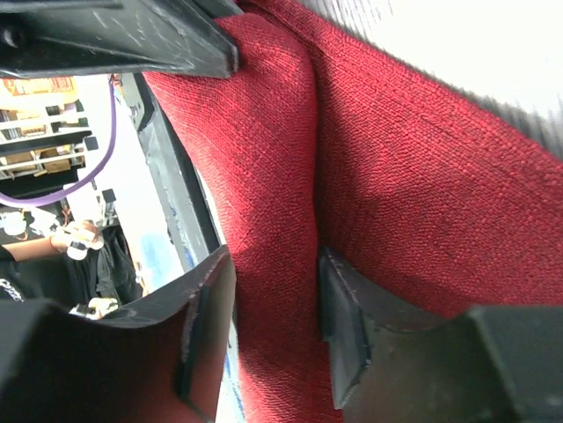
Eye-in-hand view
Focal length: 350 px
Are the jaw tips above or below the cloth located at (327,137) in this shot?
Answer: Below.
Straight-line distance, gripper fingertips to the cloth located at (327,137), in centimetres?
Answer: 5.6 cm.
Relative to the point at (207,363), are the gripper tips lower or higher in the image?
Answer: Higher.
